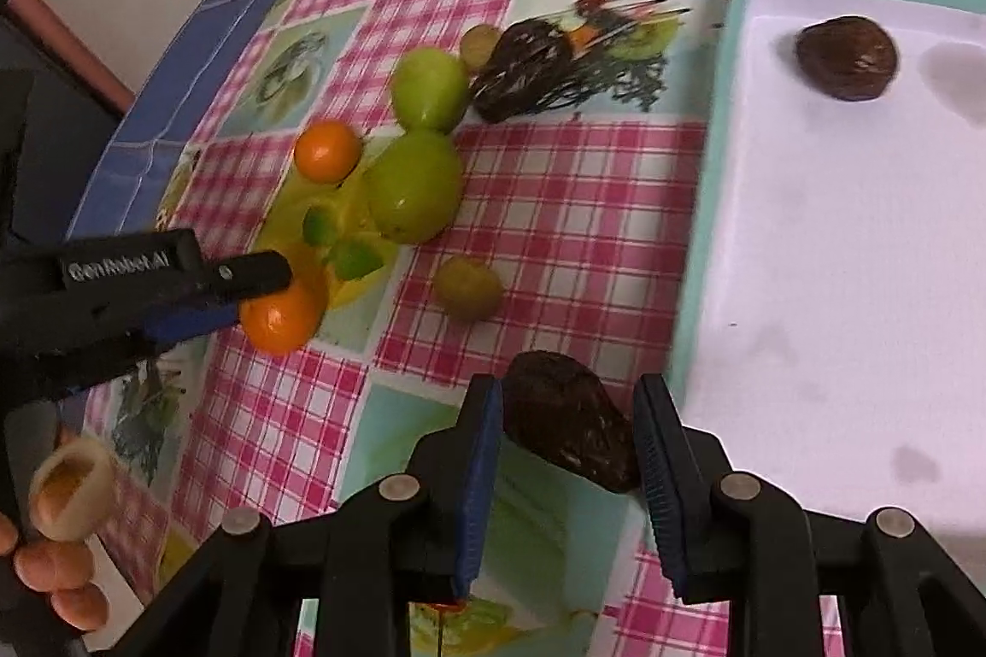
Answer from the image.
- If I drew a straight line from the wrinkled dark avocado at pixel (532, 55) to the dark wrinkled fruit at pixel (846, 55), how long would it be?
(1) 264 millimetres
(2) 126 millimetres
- (2)
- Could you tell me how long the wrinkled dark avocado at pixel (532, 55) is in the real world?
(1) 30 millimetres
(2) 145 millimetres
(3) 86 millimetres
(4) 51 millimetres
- (4)
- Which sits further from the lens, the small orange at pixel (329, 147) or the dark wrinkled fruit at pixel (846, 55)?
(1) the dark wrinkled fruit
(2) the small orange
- (2)
